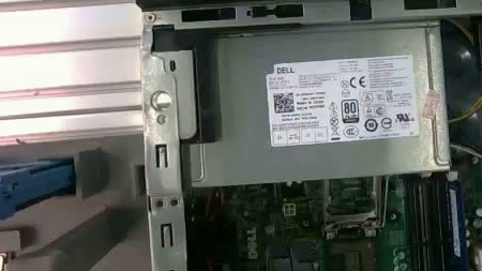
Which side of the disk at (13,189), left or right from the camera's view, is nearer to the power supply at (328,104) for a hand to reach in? Right.
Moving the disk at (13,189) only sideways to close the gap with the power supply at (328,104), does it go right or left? Right.
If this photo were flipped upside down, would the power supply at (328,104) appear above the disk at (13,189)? No.
